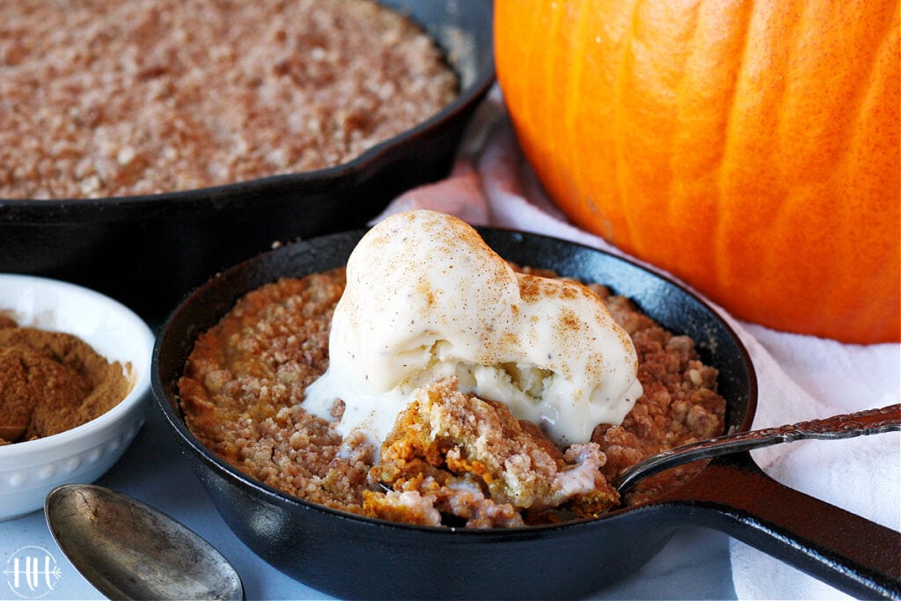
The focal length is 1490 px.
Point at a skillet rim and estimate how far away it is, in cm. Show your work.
Location: (362, 519)
Opposite edges: (155, 388), (754, 406)
Size in pixels = √((754 - 155)² + (406 - 388)²) = 599 px
Actual size ≈ 16.5 cm
Distance from the camera = focal length · actual size / size in pixels = 1490 · 16.5 / 599 = 41.0 cm
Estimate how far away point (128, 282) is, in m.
0.533
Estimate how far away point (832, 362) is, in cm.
53.9
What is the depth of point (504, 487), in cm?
40.5
